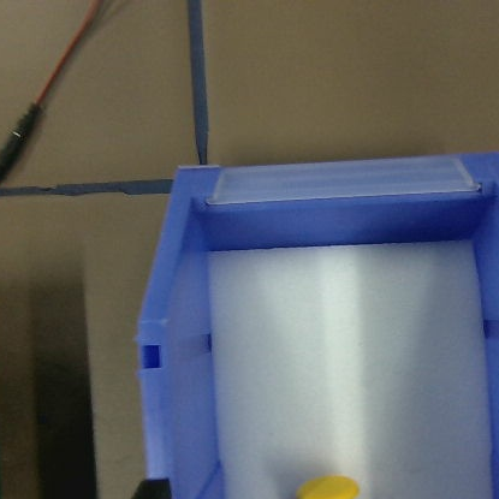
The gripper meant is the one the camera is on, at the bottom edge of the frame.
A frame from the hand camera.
Prompt: Check whether the end effector's approach axis comes within 4 centimetres of the yellow-capped button. (yes/no)
Response: no

Prompt: What is the forward (approach-axis) distance from the jaw tips to the yellow-capped button?
Response: Roughly 17.1 centimetres.

